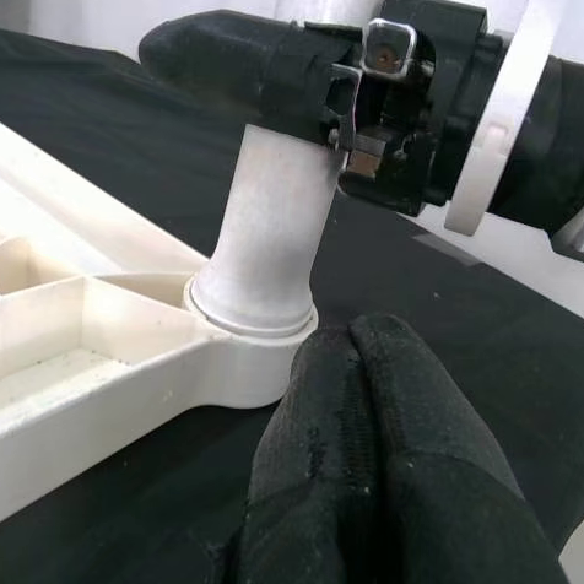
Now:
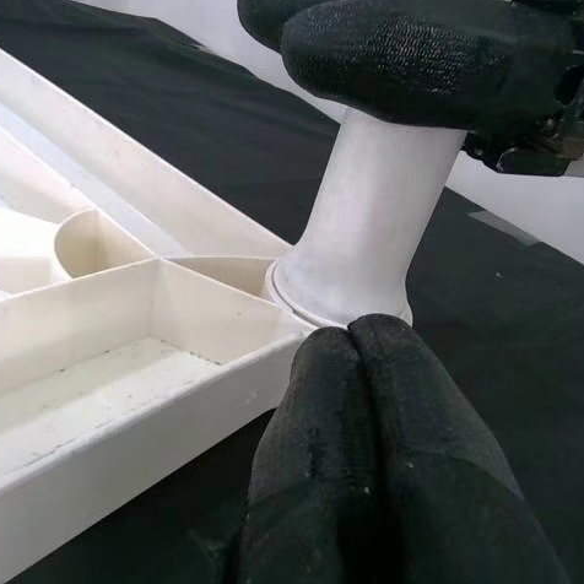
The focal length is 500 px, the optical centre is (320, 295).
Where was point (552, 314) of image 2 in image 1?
[484, 331]
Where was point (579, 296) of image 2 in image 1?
[513, 313]
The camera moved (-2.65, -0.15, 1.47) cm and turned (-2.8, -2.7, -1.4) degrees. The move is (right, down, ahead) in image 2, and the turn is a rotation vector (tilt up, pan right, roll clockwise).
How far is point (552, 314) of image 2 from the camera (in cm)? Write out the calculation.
In image 1: (484, 331)
Lens distortion: small
Corrected for the turn = (484, 331) rotated by (2.8, 2.7, 1.4) degrees = (509, 311)
Parallax in x = 509 - 552 = -43 px
Pixels from centre = 509 - 320 = 189 px
Depth = (focal length · move right - pixels from centre · move ahead) / parallax = (500 · (-2.65) - 189 · 1.47) / (-43) = (-1325 - 277.83) / (-43) = -1602.83 / (-43) = 37.3 cm
